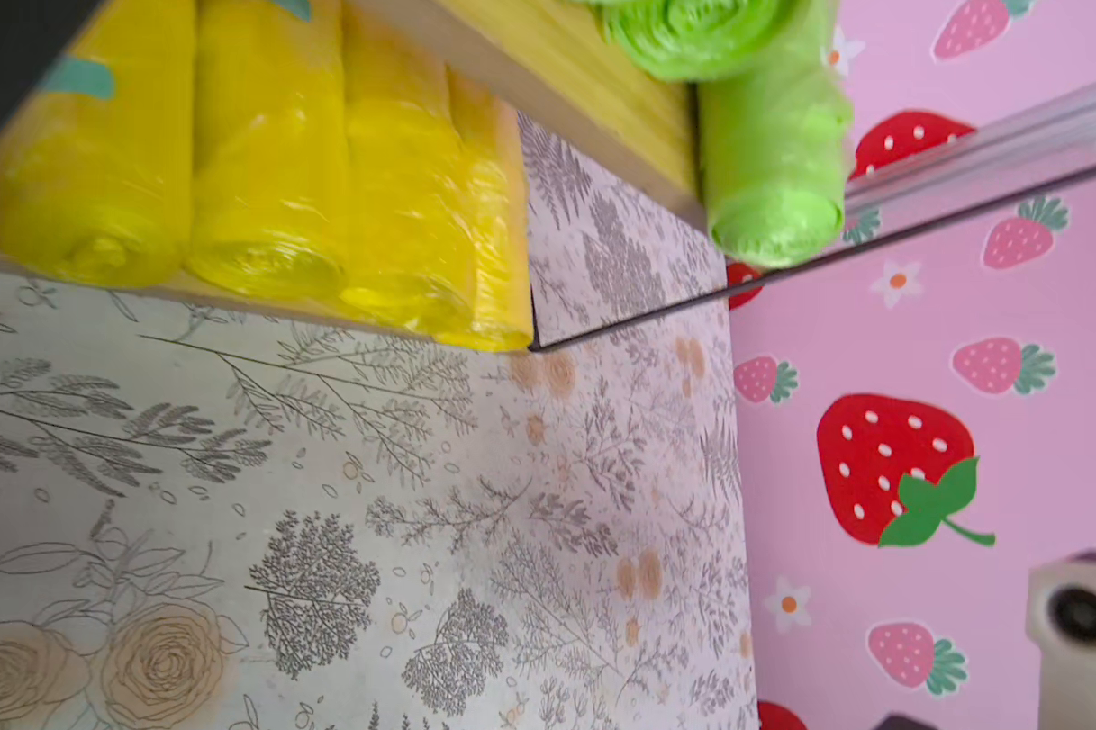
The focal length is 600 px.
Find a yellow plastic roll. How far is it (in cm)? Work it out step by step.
Pixel: (267, 124)
Edges: (196, 105), (343, 110)
Size in pixels = sqrt((343 - 196)**2 + (110 - 105)**2) = 147 px
Physical size ~ 5.2 cm
Distance = focal length * physical size / size in pixels = 600 * 5.2 / 147 = 21.2 cm
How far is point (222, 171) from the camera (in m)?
0.19
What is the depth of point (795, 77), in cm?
18.7
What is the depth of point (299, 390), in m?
0.26
